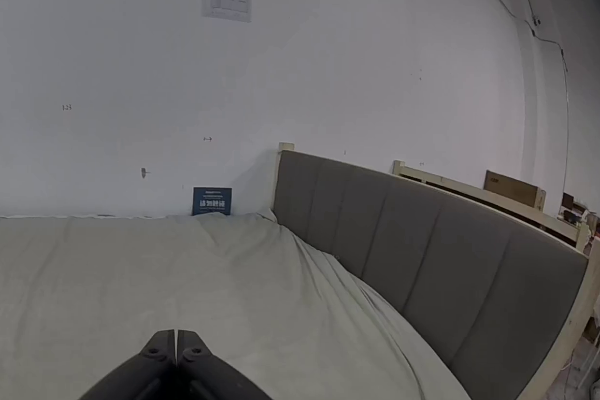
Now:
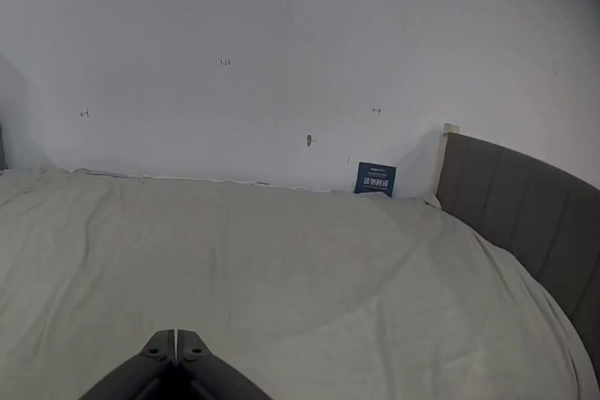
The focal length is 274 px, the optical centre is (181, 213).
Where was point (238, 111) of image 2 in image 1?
[79, 152]
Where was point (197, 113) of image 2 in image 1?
[43, 155]
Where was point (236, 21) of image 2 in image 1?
[78, 68]
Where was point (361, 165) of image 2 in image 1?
[196, 190]
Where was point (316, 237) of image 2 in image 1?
[122, 263]
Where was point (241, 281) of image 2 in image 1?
[40, 304]
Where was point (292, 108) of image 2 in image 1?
[126, 145]
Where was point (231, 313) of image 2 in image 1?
[24, 329]
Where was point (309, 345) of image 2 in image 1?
[76, 351]
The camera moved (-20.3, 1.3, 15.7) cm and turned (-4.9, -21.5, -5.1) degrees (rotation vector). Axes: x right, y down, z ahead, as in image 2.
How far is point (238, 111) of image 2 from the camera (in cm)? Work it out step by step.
In image 1: (79, 152)
Lens distortion: too large to triangulate
Depth by eye ≈ 100.7 cm
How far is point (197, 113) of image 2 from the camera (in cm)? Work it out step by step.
In image 1: (43, 155)
Lens distortion: too large to triangulate
Depth by eye ≈ 105.3 cm
